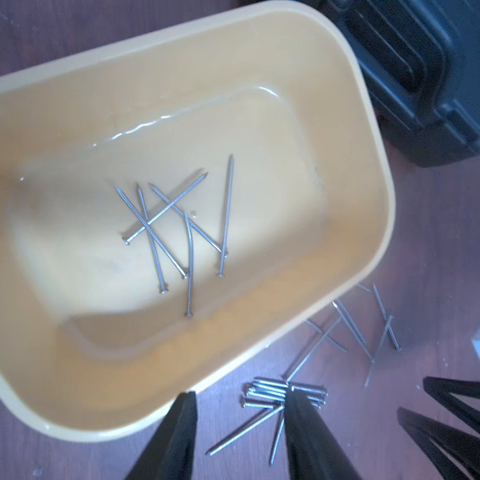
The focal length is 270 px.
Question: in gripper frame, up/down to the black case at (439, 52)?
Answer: 11.9 cm up

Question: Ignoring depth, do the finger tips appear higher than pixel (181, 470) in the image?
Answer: yes

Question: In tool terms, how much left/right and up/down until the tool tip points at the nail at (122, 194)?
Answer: 8.3 cm to the left, 3.5 cm up

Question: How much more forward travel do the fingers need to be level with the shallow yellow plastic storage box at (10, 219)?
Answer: approximately 9.5 cm

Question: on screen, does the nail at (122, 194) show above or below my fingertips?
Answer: above

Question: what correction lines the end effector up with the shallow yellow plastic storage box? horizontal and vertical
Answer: 14.5 cm to the left, 2.7 cm up

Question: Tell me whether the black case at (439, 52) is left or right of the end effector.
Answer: right

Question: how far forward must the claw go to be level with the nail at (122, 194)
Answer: approximately 11.9 cm

